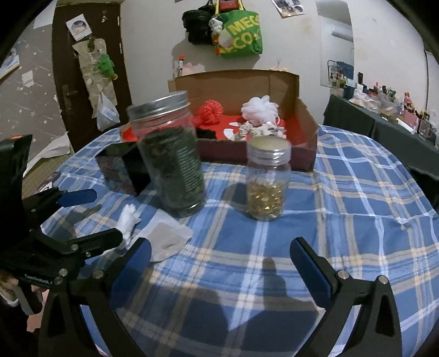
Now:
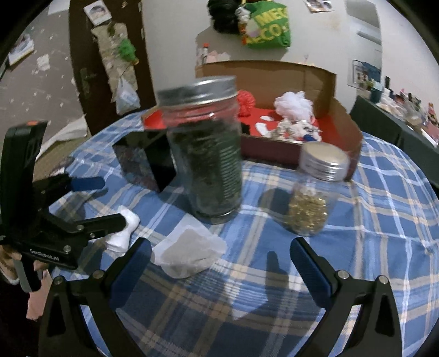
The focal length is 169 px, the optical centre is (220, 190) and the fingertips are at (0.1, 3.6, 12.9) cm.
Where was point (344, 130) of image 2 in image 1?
[305, 125]
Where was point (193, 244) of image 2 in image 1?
[164, 233]
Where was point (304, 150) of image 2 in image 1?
[249, 144]
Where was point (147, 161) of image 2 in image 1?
[125, 168]
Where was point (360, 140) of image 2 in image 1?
[315, 132]
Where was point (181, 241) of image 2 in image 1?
[154, 232]
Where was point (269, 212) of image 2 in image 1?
[231, 203]
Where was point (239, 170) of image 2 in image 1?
[199, 168]
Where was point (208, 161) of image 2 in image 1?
[169, 160]
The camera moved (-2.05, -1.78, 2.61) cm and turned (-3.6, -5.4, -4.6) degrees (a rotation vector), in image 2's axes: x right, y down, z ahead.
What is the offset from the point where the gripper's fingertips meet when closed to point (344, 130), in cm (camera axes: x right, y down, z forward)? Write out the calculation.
In image 1: (305, 125)
Lens distortion: too large to triangulate
Estimated depth: about 20.8 cm
Right of the camera: about 20.6 cm
Down from the camera: about -10.0 cm
Offset = (right, down, depth) - fingertips = (20.6, -10.0, 20.8) - (0.1, 3.6, 12.9) = (20.5, -13.6, 7.9) cm
Between the fingers? no
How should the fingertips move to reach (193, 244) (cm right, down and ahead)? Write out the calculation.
In image 1: (164, 233)
Lens distortion: small
Corrected for the turn = (164, 233) rotated by (3.6, 5.4, 4.6) degrees = (179, 217)
Shift in y = 217 - 244 = -27 px
Pixels from centre = 217 - 190 = 27 px
Depth = (focal length * move down - pixels from centre * move ahead) / shift = (169 * (-1.78) - 27 * 2.61) / (-27) = (-300.82 - 70.47) / (-27) = -371.29 / (-27) = 13.8 cm
Right of the camera: about -2.3 cm
Down from the camera: about 4.6 cm
Offset = (right, down, depth) - fingertips = (-2.3, 4.6, 13.8) - (0.1, 3.6, 12.9) = (-2.4, 1.0, 0.9) cm
Between the fingers? maybe
